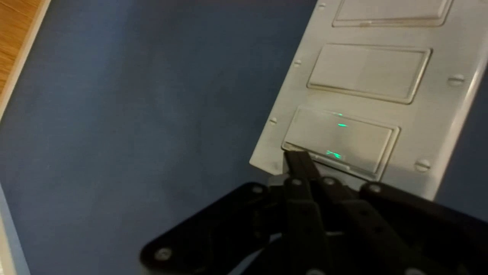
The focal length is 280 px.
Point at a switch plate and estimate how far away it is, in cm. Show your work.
Pixel: (370, 109)
Opposite edges: (295, 53), (464, 120)
Span in the image = sqrt((464 - 295)^2 + (120 - 53)^2) = 182 px
Actual span: about 11.4 cm
Depth = focal length * actual span / span in the image = 280 * 11.4 / 182 = 17.5 cm
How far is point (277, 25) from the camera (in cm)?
23.7
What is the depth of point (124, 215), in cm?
30.5
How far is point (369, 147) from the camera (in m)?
0.155
